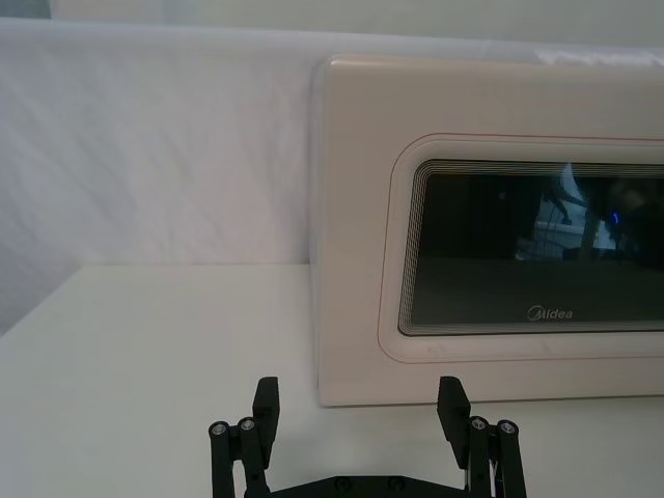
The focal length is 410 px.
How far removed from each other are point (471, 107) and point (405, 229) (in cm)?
7.9

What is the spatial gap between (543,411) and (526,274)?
121 millimetres

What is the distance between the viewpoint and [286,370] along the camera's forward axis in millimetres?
371

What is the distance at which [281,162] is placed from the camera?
52.3 cm

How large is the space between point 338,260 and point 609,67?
0.189m

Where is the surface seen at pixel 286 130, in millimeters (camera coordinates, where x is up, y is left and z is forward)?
(147, 60, 507)

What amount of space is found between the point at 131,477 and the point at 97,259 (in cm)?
36.2

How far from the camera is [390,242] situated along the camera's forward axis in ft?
0.838

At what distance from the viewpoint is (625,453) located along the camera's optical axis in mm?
288

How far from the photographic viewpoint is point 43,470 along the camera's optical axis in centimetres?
26.9

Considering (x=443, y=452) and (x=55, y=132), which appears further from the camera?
(x=55, y=132)

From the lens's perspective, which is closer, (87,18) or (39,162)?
(39,162)

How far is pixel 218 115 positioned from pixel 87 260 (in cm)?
26.6

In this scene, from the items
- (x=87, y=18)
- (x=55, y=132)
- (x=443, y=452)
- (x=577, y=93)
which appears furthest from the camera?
(x=87, y=18)

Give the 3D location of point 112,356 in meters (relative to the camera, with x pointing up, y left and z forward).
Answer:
(-0.099, 0.206, 0.377)

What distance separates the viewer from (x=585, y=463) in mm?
279

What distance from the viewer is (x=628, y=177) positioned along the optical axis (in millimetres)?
255

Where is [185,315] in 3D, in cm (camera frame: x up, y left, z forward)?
(-7.2, 16.3, 44.4)

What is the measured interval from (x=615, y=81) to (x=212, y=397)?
0.352 metres

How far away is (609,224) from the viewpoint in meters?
0.272

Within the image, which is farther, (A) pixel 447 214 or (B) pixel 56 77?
(B) pixel 56 77

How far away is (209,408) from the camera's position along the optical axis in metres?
0.325

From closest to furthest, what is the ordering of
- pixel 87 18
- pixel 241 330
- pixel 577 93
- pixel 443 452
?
pixel 577 93 < pixel 443 452 < pixel 241 330 < pixel 87 18
